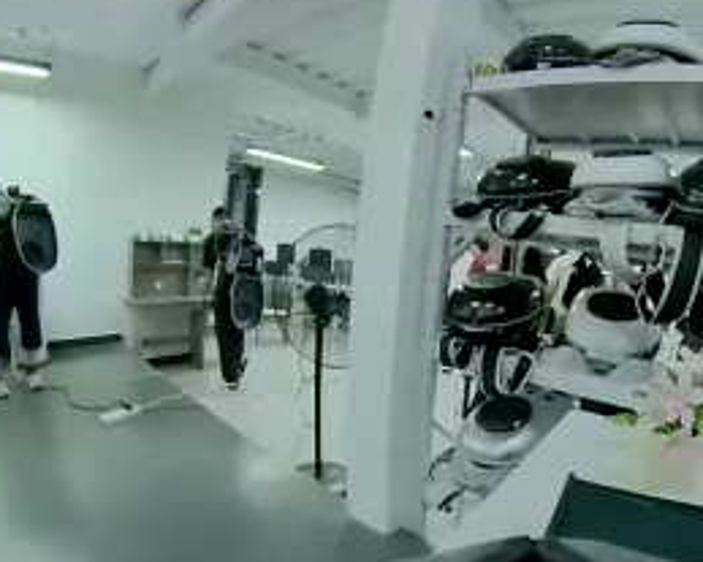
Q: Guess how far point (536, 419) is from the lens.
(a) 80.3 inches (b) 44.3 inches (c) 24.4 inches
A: b
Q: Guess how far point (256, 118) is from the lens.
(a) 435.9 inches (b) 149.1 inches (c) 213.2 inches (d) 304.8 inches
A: c
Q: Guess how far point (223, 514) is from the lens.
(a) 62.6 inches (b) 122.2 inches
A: a
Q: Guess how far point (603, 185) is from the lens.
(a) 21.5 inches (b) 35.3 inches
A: b
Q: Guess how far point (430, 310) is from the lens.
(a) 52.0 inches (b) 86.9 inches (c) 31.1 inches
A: a
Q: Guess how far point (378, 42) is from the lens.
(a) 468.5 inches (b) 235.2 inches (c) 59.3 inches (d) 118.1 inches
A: d
